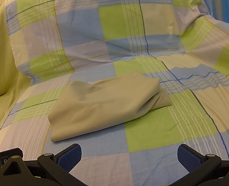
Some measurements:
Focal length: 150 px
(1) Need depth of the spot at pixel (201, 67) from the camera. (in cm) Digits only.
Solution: 43.3
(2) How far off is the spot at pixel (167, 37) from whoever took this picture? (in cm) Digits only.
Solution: 60.8
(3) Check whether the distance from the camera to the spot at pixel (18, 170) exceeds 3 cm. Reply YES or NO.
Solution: YES
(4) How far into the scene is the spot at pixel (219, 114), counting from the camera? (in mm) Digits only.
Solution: 253
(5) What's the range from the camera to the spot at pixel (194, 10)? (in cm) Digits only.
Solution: 53.8
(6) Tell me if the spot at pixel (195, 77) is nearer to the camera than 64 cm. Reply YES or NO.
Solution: YES
